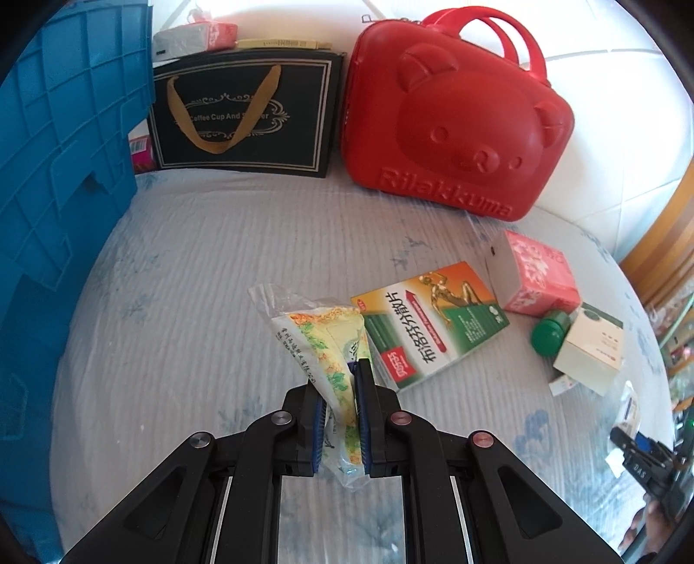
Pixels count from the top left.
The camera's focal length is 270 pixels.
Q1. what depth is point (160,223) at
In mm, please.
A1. 265 millimeters, roughly.

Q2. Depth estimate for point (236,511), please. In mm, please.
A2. Maybe 41 millimeters.

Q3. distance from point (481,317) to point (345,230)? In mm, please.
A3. It comes to 171 millimeters.

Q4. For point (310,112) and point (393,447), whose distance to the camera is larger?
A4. Point (310,112) is further.

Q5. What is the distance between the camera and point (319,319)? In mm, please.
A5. I'd estimate 108 millimeters.

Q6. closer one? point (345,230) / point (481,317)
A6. The closer one is point (481,317).

